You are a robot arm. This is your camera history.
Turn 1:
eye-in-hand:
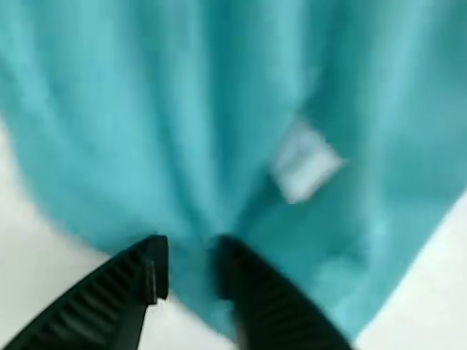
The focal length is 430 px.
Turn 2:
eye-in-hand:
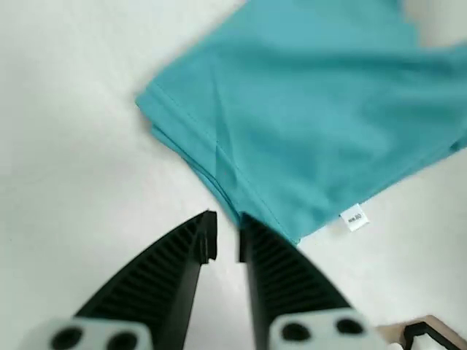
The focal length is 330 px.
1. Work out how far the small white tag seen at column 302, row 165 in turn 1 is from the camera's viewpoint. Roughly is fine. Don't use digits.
thirteen centimetres
